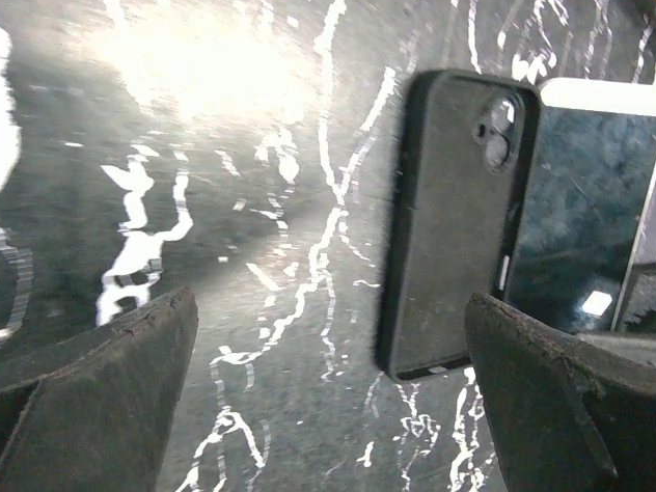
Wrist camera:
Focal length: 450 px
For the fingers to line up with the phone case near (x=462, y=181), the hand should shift 6.3 cm to the right.
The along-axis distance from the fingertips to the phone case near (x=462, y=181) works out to 8.2 cm.
